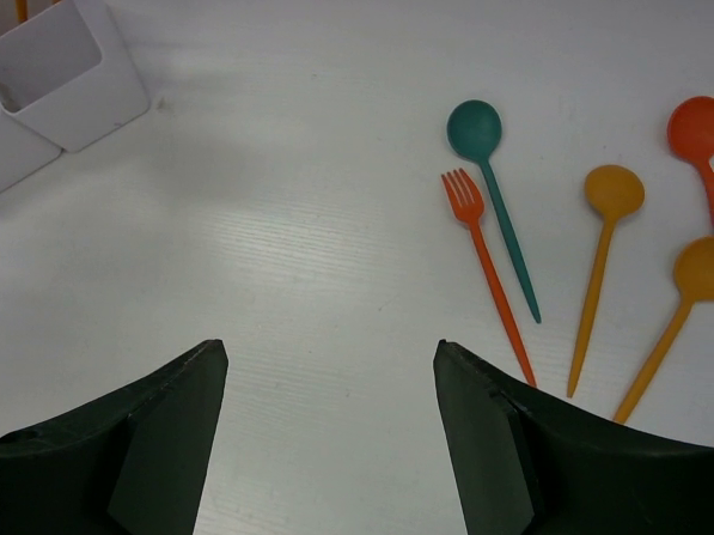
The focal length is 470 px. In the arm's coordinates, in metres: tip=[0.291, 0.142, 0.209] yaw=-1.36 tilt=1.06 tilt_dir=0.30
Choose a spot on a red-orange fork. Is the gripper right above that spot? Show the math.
Red-orange fork: at (487, 269)
Where the gripper would land: (375, 368)
Gap right in the picture ≈ 0.084 m
Gap up in the picture ≈ 0.072 m
Picture right, in the arm's axes = (cos(yaw), sin(yaw)) = (cos(-1.36), sin(-1.36)) = (0.209, -0.978)
Picture up, in the arm's axes = (-sin(yaw), cos(yaw)) = (0.978, 0.209)
Move = gap right · picture right + gap up · picture up = 0.084 · (0.209, -0.978) + 0.072 · (0.978, 0.209) = (0.088, -0.067) m
New position = tip + move = (0.291, 0.142) + (0.088, -0.067) = (0.379, 0.075) m
Distance to move = √(0.088² + (-0.067)²) = 0.111 m
Lined up (within 0.02 m)? 0.111 ≥ 0.02, so no
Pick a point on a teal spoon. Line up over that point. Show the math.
Teal spoon: at (493, 180)
Where the gripper would land: (375, 368)
Gap right in the picture ≈ 0.093 m
Gap up in the picture ≈ 0.141 m
Picture right, in the arm's axes = (cos(yaw), sin(yaw)) = (cos(-1.36), sin(-1.36)) = (0.209, -0.978)
Picture up, in the arm's axes = (-sin(yaw), cos(yaw)) = (0.978, 0.209)
Move = gap right · picture right + gap up · picture up = 0.093 · (0.209, -0.978) + 0.141 · (0.978, 0.209) = (0.157, -0.061) m
New position = tip + move = (0.291, 0.142) + (0.157, -0.061) = (0.448, 0.081) m
Distance to move = √(0.157² + (-0.061)²) = 0.168 m
Lined up before moving (within 0.02 m)? 0.168 ≥ 0.02, so no
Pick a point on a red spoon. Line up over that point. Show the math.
Red spoon: at (696, 129)
Where the gripper would land: (375, 368)
Gap right in the picture ≈ 0.235 m
Gap up in the picture ≈ 0.168 m
Picture right, in the arm's axes = (cos(yaw), sin(yaw)) = (cos(-1.36), sin(-1.36)) = (0.209, -0.978)
Picture up, in the arm's axes = (-sin(yaw), cos(yaw)) = (0.978, 0.209)
Move = gap right · picture right + gap up · picture up = 0.235 · (0.209, -0.978) + 0.168 · (0.978, 0.209) = (0.213, -0.195) m
New position = tip + move = (0.291, 0.142) + (0.213, -0.195) = (0.504, -0.053) m
Distance to move = √(0.213² + (-0.195)²) = 0.289 m
Lined up before moving (within 0.02 m)? 0.289 ≥ 0.02, so no
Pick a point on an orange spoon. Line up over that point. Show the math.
Orange spoon: at (600, 263)
Where the gripper would land: (375, 368)
Gap right in the picture ≈ 0.164 m
Gap up in the picture ≈ 0.073 m
Picture right, in the arm's axes = (cos(yaw), sin(yaw)) = (cos(-1.36), sin(-1.36)) = (0.209, -0.978)
Picture up, in the arm's axes = (-sin(yaw), cos(yaw)) = (0.978, 0.209)
Move = gap right · picture right + gap up · picture up = 0.164 · (0.209, -0.978) + 0.073 · (0.978, 0.209) = (0.106, -0.145) m
New position = tip + move = (0.291, 0.142) + (0.106, -0.145) = (0.397, -0.003) m
Distance to move = √(0.106² + (-0.145)²) = 0.180 m
Lined up before moving (within 0.02 m)? 0.180 ≥ 0.02, so no
